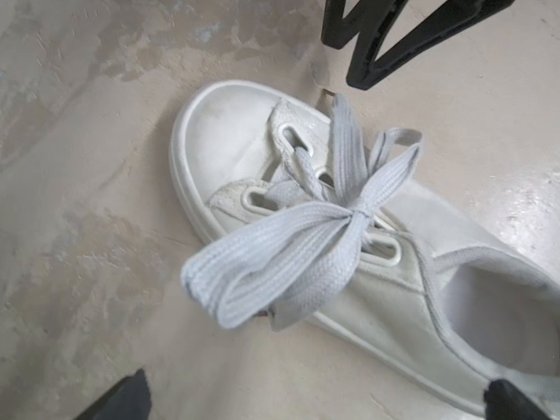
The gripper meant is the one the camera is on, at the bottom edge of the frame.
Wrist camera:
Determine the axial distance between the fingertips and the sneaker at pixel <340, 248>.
approx. 54 mm
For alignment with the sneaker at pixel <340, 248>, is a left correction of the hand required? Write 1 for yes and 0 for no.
0
